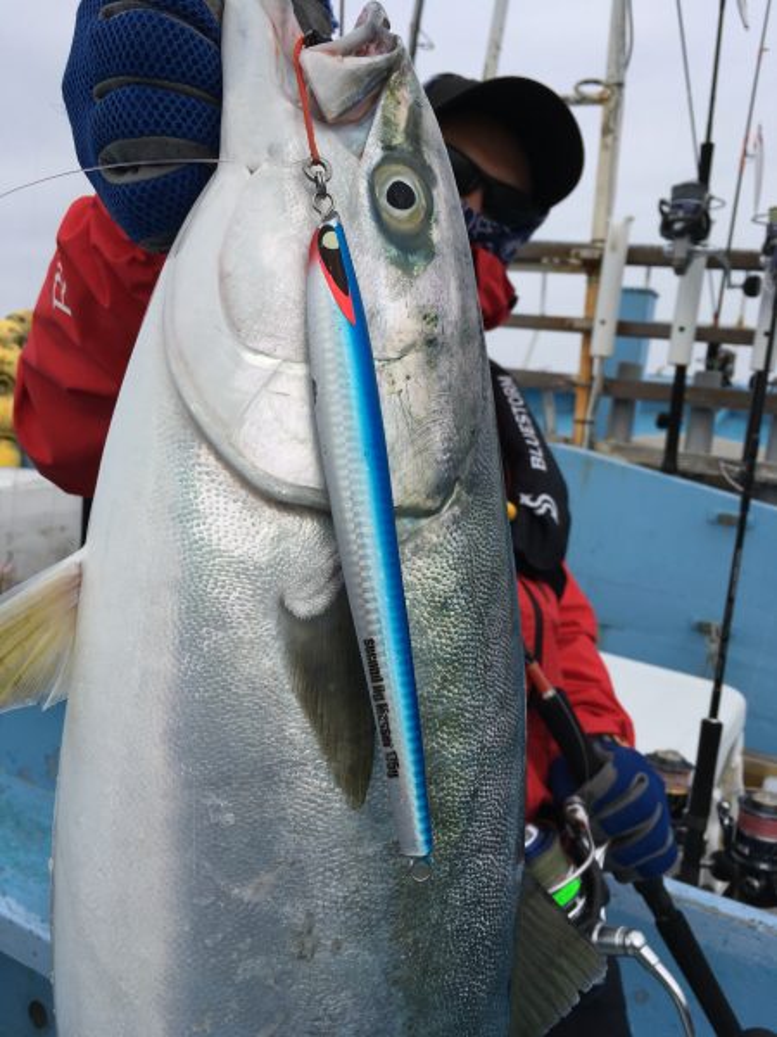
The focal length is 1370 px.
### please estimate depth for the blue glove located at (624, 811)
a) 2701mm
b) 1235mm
b

